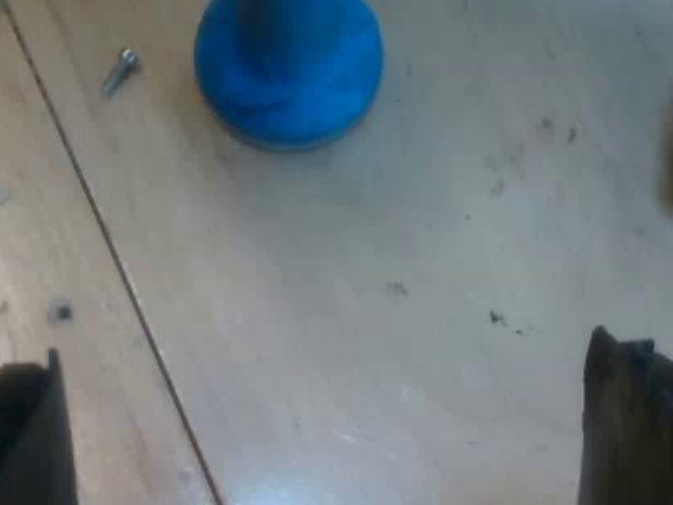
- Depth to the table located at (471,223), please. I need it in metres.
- Somewhere near 0.259 m.
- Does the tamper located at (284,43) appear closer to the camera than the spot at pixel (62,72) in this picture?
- Yep.
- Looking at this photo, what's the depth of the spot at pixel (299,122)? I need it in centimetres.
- Its depth is about 25.0 cm.
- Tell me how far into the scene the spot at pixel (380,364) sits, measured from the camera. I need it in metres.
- 0.246 m from the camera.
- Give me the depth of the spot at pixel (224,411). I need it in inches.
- 9.4 in.
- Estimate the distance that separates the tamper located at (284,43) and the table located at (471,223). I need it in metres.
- The distance is about 0.069 m.
